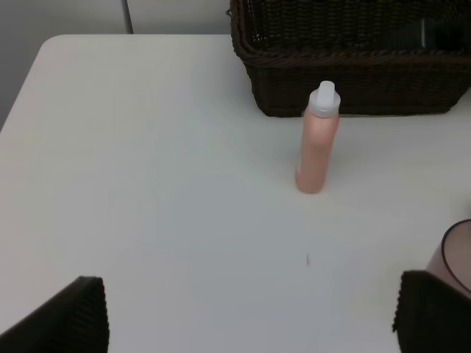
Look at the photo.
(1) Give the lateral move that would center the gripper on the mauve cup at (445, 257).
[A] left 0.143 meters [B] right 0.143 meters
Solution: B
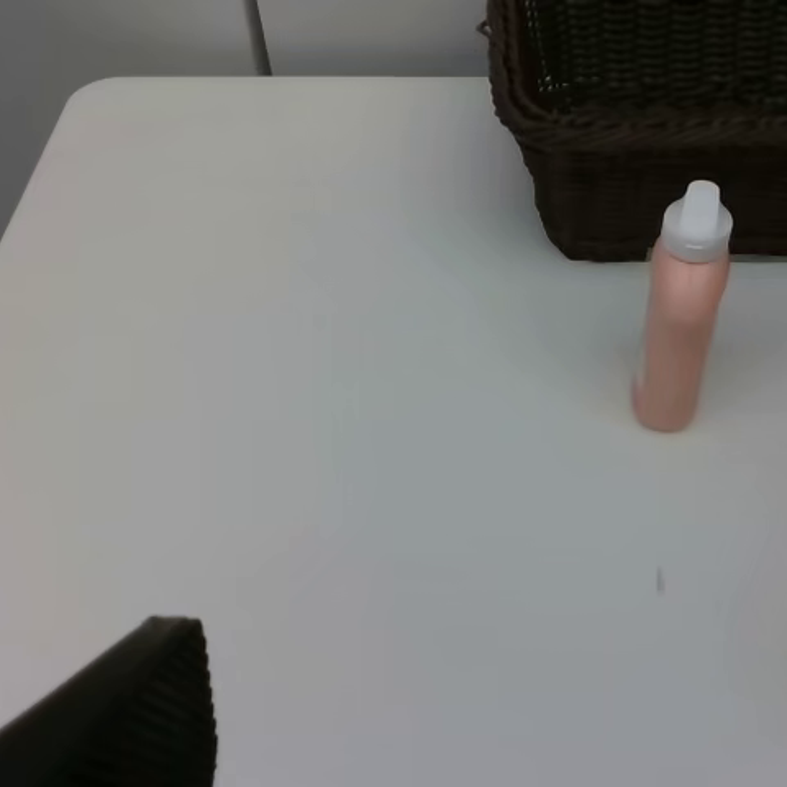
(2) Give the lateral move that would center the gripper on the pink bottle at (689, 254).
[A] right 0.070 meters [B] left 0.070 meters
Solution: A
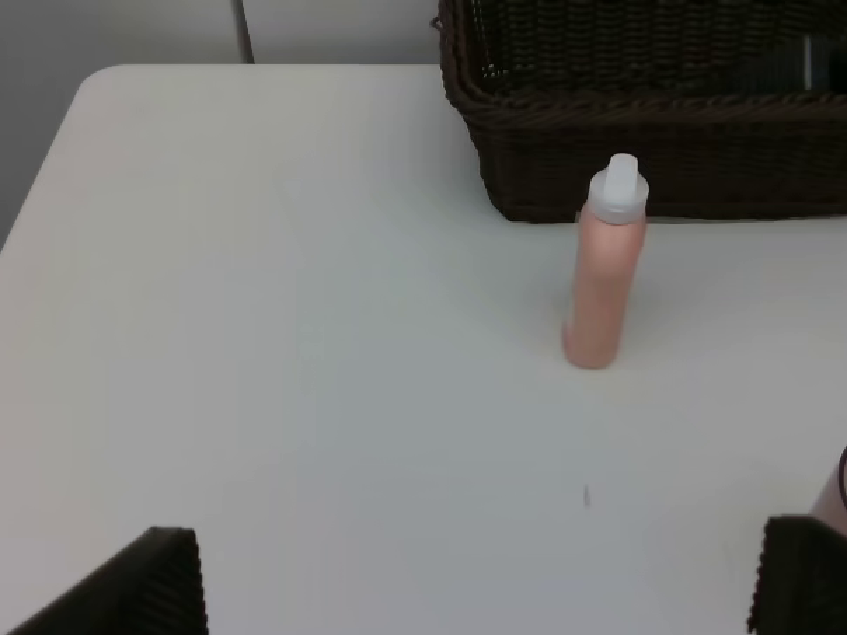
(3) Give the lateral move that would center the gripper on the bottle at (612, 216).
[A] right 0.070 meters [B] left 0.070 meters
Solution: A
